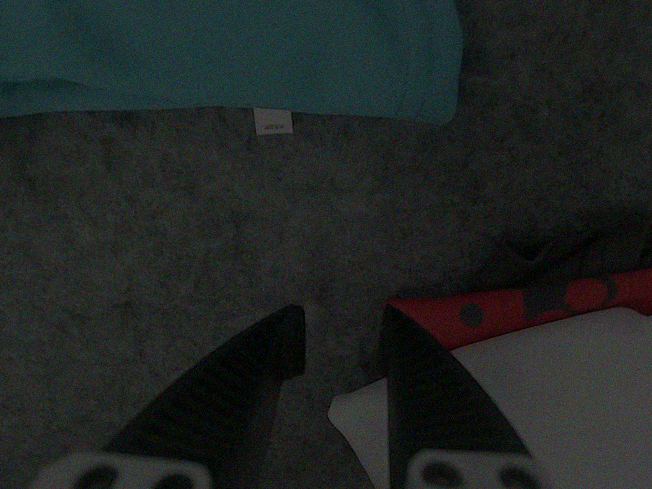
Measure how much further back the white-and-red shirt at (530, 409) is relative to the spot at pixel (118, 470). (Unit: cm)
9.8 cm

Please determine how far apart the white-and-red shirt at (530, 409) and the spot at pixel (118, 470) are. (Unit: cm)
14.7 cm

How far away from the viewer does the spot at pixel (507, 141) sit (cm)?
18.1 cm

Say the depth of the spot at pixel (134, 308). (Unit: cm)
19.6 cm

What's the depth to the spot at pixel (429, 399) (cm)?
9.5 cm

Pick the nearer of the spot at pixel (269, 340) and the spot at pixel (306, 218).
the spot at pixel (269, 340)

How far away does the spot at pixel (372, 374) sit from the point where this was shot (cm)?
21.1 cm

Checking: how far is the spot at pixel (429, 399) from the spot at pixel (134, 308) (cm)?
14.5 cm

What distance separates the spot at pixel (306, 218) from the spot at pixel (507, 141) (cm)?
8.6 cm

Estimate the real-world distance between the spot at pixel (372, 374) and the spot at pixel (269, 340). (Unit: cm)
10.6 cm

